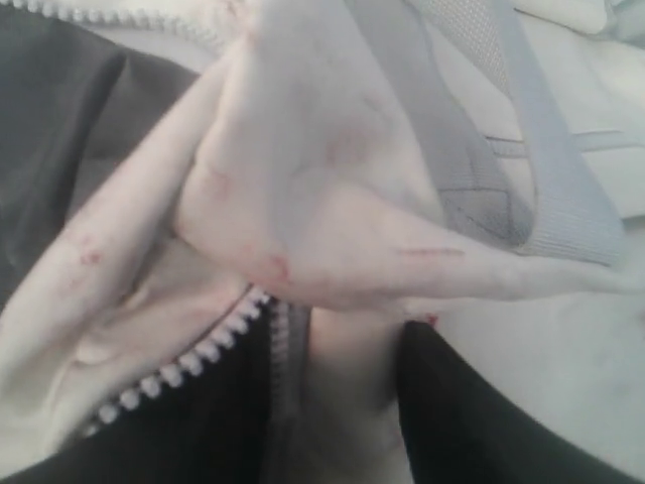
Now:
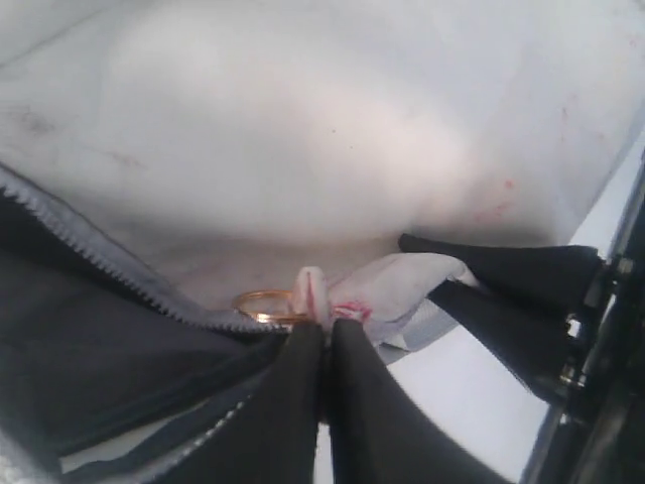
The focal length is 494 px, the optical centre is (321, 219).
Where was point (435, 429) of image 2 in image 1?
on the gripper
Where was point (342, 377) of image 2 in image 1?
on the gripper
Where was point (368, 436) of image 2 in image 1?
on the gripper
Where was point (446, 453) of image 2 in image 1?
on the gripper
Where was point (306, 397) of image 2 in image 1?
on the gripper
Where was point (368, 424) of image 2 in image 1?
on the gripper
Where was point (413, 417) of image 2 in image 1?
on the gripper
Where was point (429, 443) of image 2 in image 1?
on the gripper
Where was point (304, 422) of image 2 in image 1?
on the gripper
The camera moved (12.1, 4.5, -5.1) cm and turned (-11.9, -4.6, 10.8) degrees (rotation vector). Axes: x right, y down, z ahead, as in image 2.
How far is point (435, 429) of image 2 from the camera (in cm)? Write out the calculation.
Same point in image 1: it moves with the camera, so can't triangulate
Depth ~ 7.5 cm
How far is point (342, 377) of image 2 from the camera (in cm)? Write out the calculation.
Same point in image 1: it moves with the camera, so can't triangulate
Depth ~ 9.2 cm
